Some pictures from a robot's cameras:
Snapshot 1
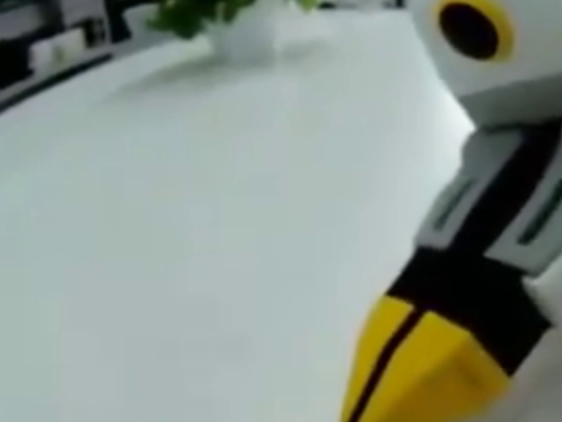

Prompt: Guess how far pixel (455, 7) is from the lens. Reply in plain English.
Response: I'd say 11.9 centimetres.

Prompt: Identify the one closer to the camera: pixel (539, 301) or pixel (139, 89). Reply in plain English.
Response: Pixel (539, 301) is closest.

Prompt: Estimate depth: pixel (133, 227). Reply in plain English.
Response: It's 29.1 centimetres away.

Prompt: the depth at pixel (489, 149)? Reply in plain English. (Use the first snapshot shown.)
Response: Roughly 15.1 centimetres.

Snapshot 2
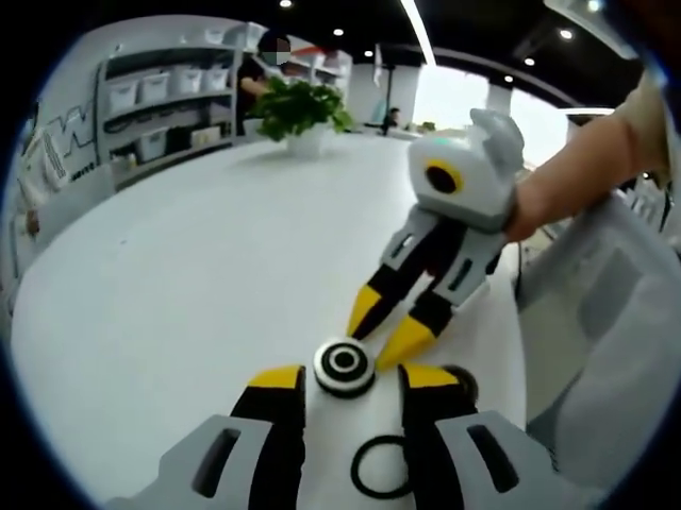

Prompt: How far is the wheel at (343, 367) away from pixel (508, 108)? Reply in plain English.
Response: Just about 549.6 centimetres.

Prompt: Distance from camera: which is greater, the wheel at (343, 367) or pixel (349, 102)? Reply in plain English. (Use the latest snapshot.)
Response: Pixel (349, 102) is deeper.

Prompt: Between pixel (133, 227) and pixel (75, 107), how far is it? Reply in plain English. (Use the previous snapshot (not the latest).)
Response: roughly 52.8 centimetres

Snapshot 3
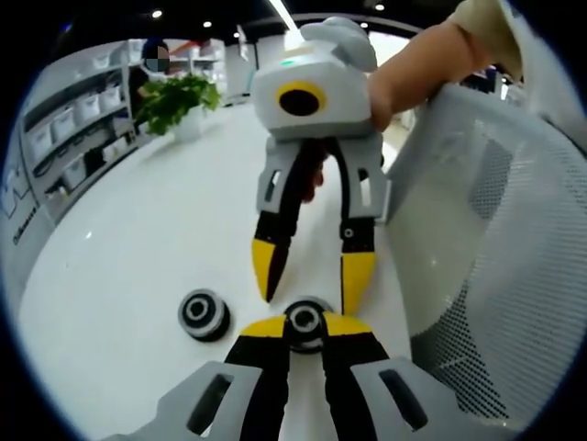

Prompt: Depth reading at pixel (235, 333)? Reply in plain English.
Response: I'd say 13.1 centimetres.

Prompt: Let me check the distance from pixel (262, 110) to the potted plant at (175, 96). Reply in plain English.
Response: About 68.3 centimetres.

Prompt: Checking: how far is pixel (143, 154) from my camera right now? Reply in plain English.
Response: It's 65.7 centimetres away.

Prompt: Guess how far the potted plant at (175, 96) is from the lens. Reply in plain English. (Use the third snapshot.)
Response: I'd say 47.3 centimetres.

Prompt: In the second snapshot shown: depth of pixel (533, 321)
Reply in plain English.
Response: The depth is 20.6 centimetres.

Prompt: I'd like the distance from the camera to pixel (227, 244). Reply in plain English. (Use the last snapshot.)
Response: It's roughly 20.3 centimetres from the lens.

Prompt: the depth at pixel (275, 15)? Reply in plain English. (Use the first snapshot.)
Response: It's roughly 71.6 centimetres from the lens.

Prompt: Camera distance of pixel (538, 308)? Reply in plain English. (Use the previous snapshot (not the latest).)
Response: 20.8 centimetres from the camera.

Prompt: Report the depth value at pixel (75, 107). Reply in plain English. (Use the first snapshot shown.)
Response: About 69.6 centimetres from the camera.

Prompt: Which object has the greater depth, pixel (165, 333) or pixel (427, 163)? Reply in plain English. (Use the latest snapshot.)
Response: Probably pixel (427, 163).

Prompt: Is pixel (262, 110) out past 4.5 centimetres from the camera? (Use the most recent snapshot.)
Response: Yes.

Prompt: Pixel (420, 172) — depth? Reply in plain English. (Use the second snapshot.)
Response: 13.7 centimetres or so.

